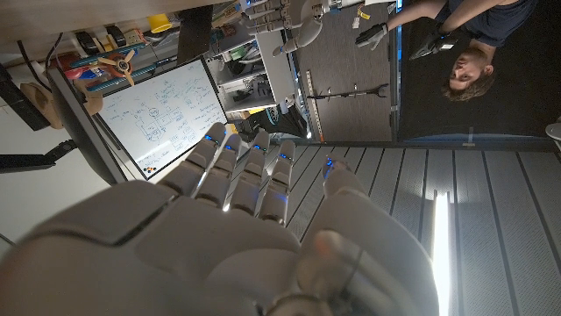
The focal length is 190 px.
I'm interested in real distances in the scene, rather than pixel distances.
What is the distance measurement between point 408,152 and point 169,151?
2658 millimetres

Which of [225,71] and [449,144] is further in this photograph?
[225,71]

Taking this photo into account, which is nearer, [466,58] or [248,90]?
[466,58]

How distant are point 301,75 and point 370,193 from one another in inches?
58.40

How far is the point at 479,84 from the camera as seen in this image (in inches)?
46.56

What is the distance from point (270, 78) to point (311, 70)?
0.549 metres

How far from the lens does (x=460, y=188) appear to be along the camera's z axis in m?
1.635

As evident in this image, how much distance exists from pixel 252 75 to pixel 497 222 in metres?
2.465

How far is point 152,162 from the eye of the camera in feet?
6.665

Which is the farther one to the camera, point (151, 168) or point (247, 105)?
point (247, 105)

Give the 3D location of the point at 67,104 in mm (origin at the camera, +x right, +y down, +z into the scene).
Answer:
(-537, -137, 498)

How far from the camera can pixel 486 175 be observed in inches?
64.75

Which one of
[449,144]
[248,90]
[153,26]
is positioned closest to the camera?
[153,26]

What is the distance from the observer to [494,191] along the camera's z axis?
151.6 cm

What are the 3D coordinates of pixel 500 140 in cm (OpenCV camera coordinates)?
(205.2, -18.5, 177.8)

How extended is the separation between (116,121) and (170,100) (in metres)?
0.528

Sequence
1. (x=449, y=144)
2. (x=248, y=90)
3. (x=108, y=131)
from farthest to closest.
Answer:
(x=248, y=90) → (x=449, y=144) → (x=108, y=131)

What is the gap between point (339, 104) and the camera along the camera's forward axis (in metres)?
2.344

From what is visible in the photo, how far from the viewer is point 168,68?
2071mm

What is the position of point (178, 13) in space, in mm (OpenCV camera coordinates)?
(-436, -611, 862)

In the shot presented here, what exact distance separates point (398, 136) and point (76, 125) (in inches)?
102.04

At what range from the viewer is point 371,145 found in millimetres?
2442

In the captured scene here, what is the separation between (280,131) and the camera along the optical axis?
282.9cm
